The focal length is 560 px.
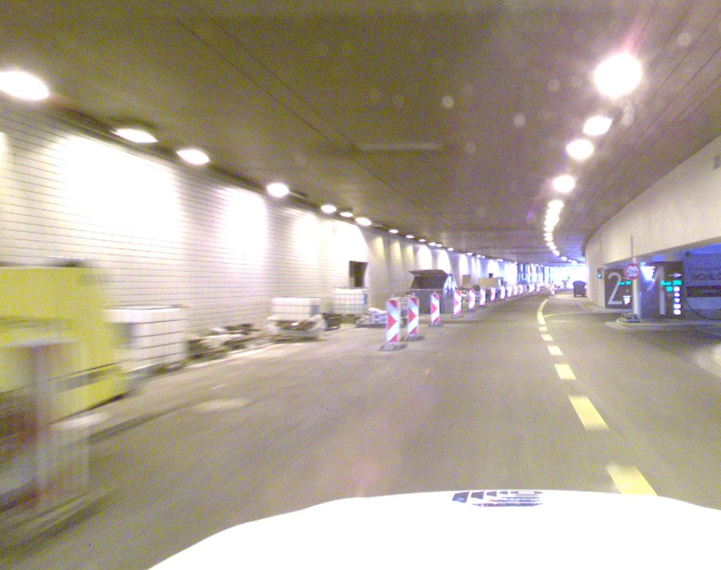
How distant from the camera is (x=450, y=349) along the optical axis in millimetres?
12862

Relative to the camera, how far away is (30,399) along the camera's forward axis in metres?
4.08

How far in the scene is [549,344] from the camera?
1302 cm

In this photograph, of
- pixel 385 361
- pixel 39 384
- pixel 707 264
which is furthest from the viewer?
pixel 707 264

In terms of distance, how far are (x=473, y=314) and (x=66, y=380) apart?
23099mm

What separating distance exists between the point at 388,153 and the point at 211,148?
374 centimetres

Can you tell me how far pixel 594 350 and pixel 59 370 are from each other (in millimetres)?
10184

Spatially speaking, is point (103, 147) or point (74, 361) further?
point (103, 147)

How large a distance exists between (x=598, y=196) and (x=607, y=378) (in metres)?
11.3

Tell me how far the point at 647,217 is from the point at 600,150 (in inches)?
255

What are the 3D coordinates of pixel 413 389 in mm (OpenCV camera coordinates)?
(815, 1493, 8044)

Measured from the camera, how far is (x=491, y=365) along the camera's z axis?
394 inches

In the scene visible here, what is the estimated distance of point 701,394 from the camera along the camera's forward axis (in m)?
6.54

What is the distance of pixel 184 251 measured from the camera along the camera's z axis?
13.9 metres

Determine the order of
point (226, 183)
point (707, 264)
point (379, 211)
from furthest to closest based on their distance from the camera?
point (379, 211), point (707, 264), point (226, 183)

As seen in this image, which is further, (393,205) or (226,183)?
(393,205)

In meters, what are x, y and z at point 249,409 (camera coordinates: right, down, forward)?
(-1.25, 1.49, 7.29)

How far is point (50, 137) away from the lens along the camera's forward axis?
10446 millimetres

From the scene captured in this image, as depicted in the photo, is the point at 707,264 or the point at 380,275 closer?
the point at 707,264

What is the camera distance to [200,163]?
14565 mm

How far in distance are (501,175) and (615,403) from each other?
30.7ft

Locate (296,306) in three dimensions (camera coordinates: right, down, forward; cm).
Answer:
(-165, 63, 1702)

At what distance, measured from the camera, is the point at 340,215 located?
2449 centimetres
